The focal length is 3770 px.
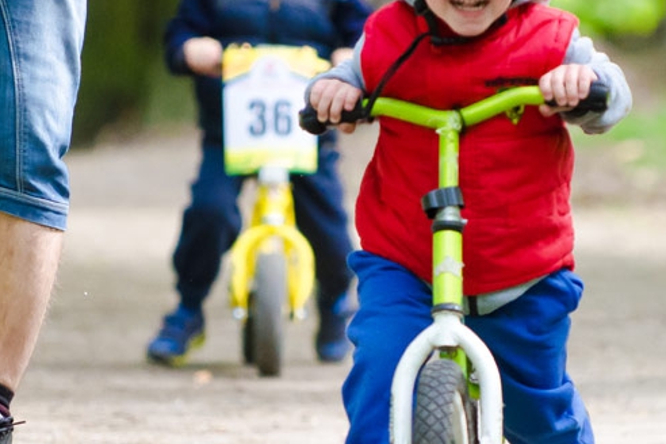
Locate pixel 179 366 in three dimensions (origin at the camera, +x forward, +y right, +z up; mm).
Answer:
(13676, -557, -522)

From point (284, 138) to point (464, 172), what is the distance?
203 inches

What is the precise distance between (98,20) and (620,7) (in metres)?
4.35

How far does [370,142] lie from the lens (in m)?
21.9

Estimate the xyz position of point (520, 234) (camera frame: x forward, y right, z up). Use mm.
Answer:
(7657, 380, -26)

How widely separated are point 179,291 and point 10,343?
565 centimetres

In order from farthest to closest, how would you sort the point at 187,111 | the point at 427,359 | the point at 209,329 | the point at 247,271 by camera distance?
the point at 187,111
the point at 209,329
the point at 247,271
the point at 427,359

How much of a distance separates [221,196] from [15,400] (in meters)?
1.42

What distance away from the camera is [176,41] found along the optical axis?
13081 mm

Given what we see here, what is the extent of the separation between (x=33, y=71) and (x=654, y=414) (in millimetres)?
4511

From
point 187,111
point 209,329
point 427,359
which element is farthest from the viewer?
point 187,111

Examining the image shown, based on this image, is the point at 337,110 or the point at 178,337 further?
the point at 178,337

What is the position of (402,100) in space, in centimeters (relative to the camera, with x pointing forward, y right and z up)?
(775, 14, 25)

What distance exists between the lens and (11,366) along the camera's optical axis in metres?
7.88

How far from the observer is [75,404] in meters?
12.0

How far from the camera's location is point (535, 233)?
768 centimetres

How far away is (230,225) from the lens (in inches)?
521

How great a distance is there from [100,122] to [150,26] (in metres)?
0.85

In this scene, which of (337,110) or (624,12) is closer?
(337,110)

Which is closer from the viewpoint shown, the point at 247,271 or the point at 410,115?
the point at 410,115

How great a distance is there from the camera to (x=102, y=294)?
16611mm

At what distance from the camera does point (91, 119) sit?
2504cm

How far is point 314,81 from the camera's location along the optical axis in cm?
786
